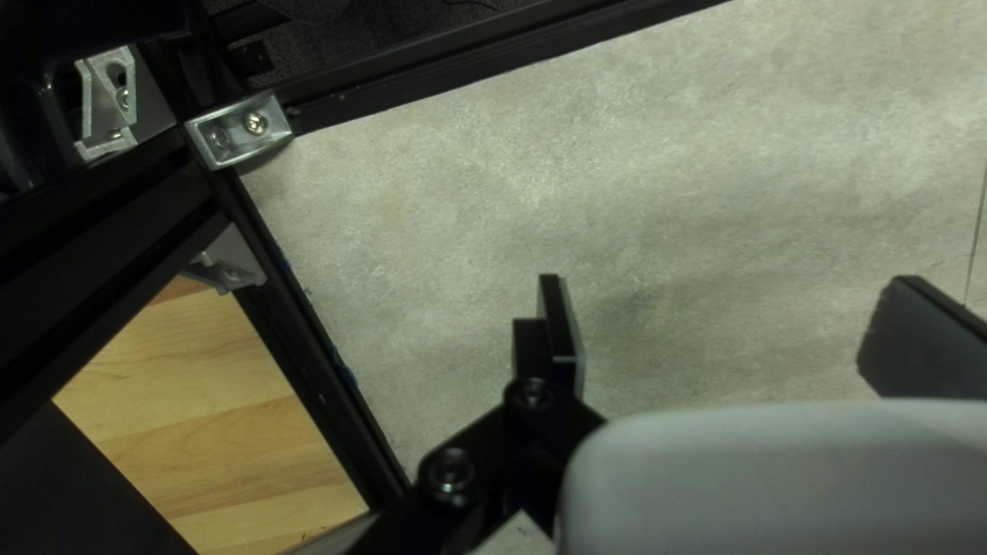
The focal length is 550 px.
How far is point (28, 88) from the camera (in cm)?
20.2
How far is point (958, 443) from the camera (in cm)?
7.5
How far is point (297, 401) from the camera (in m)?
0.30
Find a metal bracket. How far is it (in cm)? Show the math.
Location: (241, 130)
Edges: (197, 147), (284, 114)
Span in pixels = sqrt((284 - 197)^2 + (147 - 114)^2) = 93 px
Actual span: about 3.4 cm
Depth = focal length * actual span / span in pixels = 550 * 3.4 / 93 = 20.1 cm
